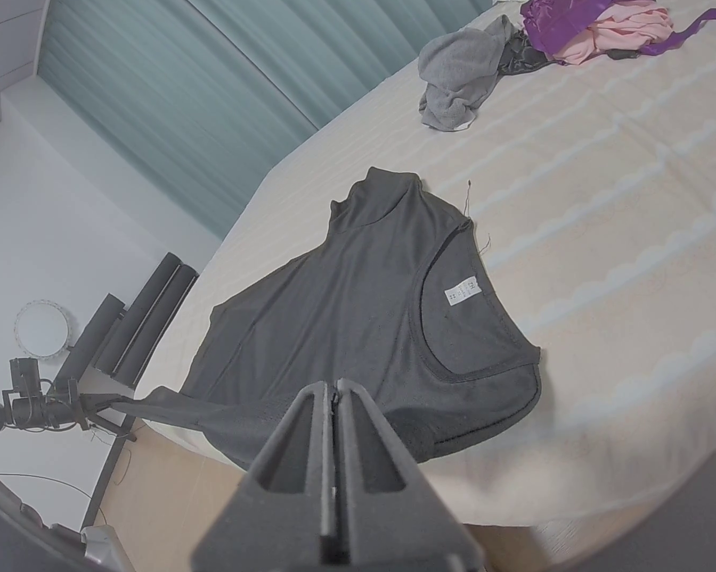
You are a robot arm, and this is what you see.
Between the surface at (420, 282) and the surface at (445, 234), what's the distance?

~2.5 in

Between the surface at (390, 38) and the surface at (276, 185), what's the distance?

~41.4 in

Between the surface at (141, 84) and the surface at (205, 257), what's the distance?

~65.2 in

The surface at (420, 282) or the surface at (276, 185): which one is nearer the camera?

The surface at (420, 282).

Which of the surface at (230, 289) and the surface at (445, 234) is at the greater distance from the camera?

I'd go with the surface at (230, 289).

How far from the camera would you say the surface at (390, 38) is?

44.6 in from the camera.

At what distance from the camera does the surface at (205, 257) appear?

It's roughly 96.2 in from the lens.

